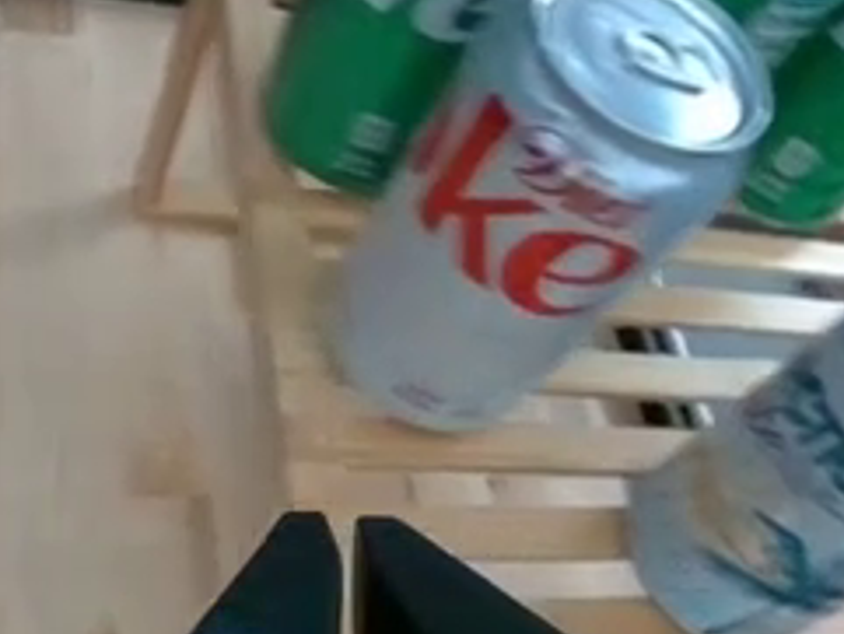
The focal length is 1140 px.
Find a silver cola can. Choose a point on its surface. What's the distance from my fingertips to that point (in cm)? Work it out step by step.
Where the fingertips would meet: pixel (368, 572), depth: about 10.9 cm
Silver cola can: pixel (572, 162), depth: about 22.9 cm
Ahead = object depth - fingertip depth = 22.9 - 10.9 = 12.0 cm
Right of the fingertips: about 5.3 cm
Down from the fingertips: about -6.2 cm
Distance = sqrt(ahead^2 + right^2 + down^2) = sqrt(12.0^2 + 5.3^2 + (-6.2)^2) = 14.5 cm
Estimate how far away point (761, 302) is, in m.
0.39
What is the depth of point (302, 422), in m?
0.31
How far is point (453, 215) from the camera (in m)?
0.25
